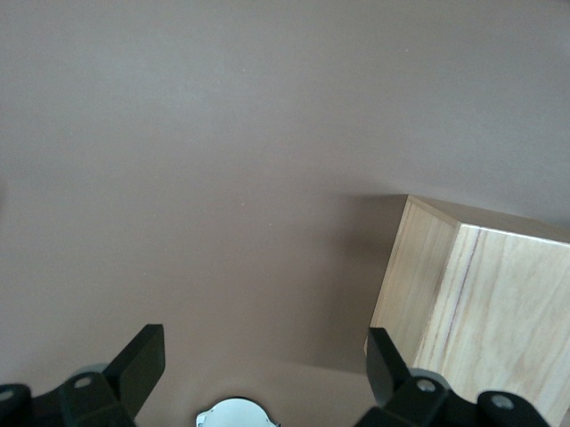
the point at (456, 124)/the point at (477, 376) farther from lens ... The point at (456, 124)
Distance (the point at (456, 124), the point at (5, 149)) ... 0.852 m
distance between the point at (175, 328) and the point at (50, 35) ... 0.604 m
